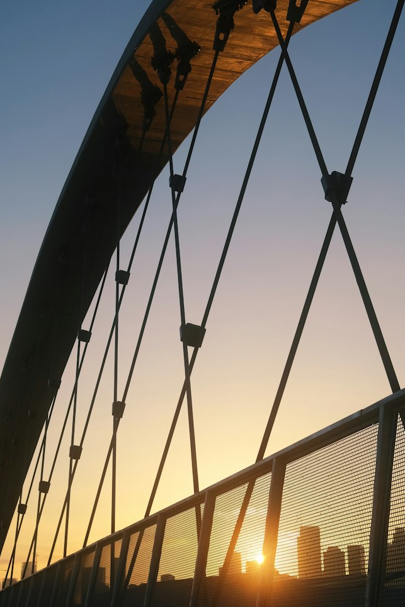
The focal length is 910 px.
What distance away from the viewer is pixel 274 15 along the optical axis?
9.85 m

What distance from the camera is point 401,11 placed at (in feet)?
24.3

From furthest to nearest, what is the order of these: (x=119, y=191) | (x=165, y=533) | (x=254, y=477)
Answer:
1. (x=119, y=191)
2. (x=165, y=533)
3. (x=254, y=477)

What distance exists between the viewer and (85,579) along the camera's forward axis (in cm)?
989

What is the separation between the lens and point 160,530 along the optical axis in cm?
734

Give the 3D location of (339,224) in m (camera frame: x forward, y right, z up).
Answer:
(7.02, 1.06, 0.61)

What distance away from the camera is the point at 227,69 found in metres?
13.3

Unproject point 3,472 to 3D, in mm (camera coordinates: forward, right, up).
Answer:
(35940, -7801, -6603)

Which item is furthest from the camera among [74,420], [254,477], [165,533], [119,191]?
[74,420]

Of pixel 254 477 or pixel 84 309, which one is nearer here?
pixel 254 477

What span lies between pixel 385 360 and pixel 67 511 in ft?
45.0

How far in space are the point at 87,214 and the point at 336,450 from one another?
1568 cm

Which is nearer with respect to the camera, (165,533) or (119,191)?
(165,533)

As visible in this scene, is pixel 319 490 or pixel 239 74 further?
pixel 239 74

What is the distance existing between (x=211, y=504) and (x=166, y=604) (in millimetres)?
999

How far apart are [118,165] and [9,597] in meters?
8.25

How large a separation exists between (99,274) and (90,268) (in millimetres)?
285

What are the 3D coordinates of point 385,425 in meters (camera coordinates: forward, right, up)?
(3.98, 0.79, -0.53)

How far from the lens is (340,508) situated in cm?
432

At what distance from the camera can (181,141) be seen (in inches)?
632

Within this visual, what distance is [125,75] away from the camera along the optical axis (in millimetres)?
14971

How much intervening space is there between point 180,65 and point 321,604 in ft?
33.9

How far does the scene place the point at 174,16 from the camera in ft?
40.6
